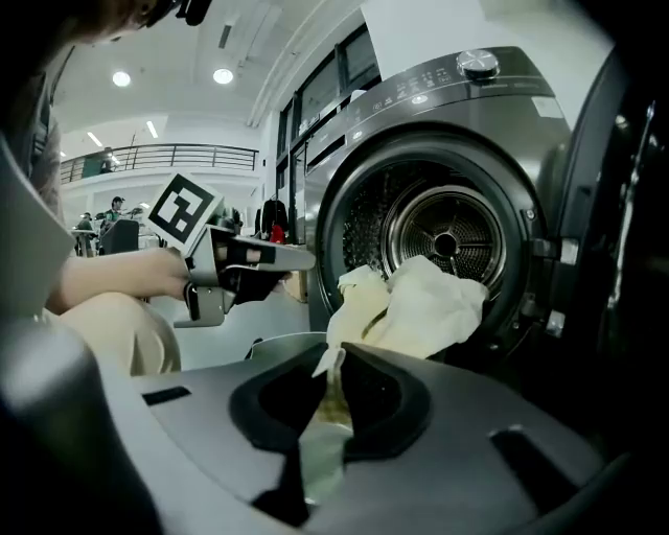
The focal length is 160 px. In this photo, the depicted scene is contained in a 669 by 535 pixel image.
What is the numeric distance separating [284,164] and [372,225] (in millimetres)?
3835

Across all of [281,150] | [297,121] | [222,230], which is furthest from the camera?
[281,150]

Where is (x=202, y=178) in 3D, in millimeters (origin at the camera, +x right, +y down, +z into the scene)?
(-3749, -2485, 3375)

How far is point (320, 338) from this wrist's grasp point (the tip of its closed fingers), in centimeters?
26.3

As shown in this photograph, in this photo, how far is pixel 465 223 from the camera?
1.637ft

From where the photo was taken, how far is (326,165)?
1.181 feet

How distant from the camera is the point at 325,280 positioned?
1.457 feet

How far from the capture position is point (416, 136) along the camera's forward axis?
19.8 cm

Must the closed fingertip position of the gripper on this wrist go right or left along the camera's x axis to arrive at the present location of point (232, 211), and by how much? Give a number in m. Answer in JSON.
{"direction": "left", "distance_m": 0.121}

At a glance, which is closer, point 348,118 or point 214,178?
point 348,118

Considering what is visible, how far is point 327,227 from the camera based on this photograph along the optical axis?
40.9 cm

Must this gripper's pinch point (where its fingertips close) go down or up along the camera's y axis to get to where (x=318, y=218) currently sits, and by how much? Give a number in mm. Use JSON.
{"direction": "up", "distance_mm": 179}

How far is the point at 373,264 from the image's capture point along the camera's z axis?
0.735 meters

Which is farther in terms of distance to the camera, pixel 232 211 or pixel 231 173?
pixel 231 173

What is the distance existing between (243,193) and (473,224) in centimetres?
569.2

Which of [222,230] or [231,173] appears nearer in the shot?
[222,230]

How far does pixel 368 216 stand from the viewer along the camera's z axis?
2.137 ft

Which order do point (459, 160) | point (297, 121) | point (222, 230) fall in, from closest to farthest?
point (222, 230) → point (459, 160) → point (297, 121)

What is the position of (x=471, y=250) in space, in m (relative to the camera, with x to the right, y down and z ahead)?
(0.537, -0.057, 0.493)

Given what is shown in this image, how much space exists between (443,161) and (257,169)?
5.683m

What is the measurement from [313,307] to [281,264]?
352 millimetres

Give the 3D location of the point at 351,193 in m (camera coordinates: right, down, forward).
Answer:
(0.042, -0.163, 0.341)

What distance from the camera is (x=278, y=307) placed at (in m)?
1.144

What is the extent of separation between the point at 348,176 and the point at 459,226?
0.507 meters

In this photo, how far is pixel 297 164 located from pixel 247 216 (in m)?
2.265

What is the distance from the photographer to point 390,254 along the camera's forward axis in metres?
0.744

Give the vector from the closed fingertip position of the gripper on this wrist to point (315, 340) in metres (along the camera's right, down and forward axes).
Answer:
(-0.035, 0.120, 0.233)
